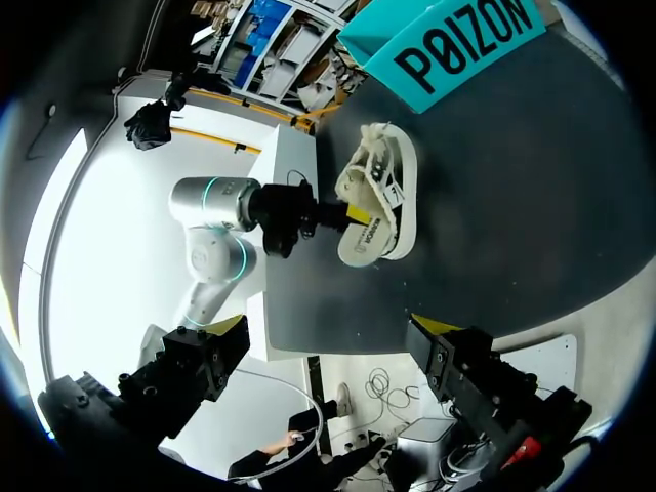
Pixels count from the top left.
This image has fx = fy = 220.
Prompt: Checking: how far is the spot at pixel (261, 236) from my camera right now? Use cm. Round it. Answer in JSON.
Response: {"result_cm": 74}

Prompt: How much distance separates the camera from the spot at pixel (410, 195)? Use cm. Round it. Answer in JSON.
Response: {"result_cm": 32}

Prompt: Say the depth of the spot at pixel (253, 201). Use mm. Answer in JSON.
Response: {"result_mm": 331}

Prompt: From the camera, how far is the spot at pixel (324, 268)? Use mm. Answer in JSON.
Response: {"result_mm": 528}

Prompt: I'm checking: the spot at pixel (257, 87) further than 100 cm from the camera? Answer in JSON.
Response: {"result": true}

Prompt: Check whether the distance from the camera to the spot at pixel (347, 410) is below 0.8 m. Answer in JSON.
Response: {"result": false}

